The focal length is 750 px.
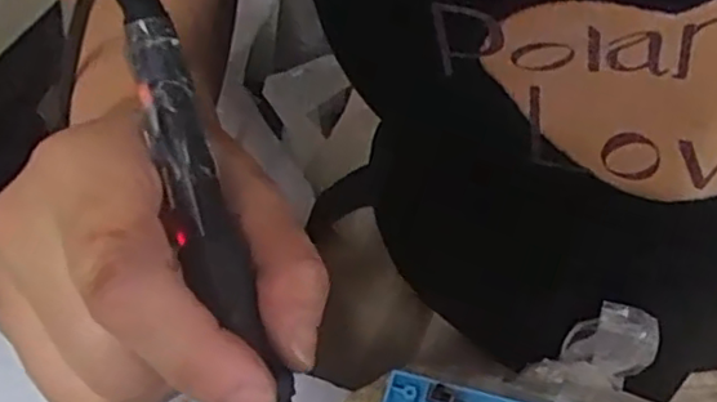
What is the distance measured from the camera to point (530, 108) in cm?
24.1

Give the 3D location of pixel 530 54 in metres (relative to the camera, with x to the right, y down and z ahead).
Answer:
(0.050, -0.041, 0.220)

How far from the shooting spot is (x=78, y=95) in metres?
0.298

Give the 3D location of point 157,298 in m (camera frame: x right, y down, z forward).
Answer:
(-0.043, 0.022, 0.166)

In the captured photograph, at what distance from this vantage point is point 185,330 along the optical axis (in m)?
0.167

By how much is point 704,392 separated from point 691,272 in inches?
2.26

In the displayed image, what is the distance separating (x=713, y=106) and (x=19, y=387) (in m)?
0.265

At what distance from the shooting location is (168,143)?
20.2cm

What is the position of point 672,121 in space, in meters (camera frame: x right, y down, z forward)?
(0.094, -0.023, 0.223)

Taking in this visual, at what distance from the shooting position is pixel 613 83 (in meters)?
0.224

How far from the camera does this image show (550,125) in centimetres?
24.2

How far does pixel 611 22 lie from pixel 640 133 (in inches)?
1.83

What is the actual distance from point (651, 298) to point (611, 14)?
202 millimetres

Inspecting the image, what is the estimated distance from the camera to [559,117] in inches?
9.41

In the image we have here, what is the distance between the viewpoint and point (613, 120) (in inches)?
9.14

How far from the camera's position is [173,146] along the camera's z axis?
7.91 inches
